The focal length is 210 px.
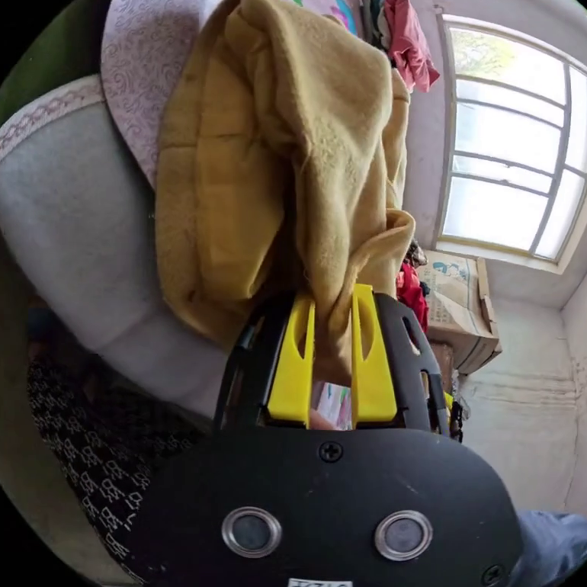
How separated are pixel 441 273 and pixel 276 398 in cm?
210.6

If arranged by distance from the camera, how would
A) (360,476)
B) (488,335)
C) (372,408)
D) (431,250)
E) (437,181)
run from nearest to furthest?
(360,476), (372,408), (488,335), (437,181), (431,250)

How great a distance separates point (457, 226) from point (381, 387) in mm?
2747

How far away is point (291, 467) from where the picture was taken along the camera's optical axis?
4.4cm

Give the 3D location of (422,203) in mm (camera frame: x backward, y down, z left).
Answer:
(-1779, -906, -1273)

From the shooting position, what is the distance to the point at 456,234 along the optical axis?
2.008 m

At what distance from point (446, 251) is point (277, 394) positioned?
258.3 centimetres

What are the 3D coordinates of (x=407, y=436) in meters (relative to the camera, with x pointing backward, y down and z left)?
(-0.046, 0.040, -0.030)

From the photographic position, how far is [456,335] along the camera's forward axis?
49.57 inches

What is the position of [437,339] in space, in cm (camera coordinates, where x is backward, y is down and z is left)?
(-135.8, 35.7, -107.0)

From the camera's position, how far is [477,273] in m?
1.639

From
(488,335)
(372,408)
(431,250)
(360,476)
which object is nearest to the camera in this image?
(360,476)

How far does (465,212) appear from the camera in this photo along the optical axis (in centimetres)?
176.9

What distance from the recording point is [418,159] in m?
1.506

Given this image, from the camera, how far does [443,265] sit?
5.722ft

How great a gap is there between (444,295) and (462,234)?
3.653ft

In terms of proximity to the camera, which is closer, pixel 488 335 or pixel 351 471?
pixel 351 471

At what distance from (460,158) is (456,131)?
0.911 feet

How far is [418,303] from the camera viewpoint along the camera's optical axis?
89.8 centimetres

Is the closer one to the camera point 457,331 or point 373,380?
point 373,380

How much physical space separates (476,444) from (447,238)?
2.233 meters

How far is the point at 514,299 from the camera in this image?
5.935 feet
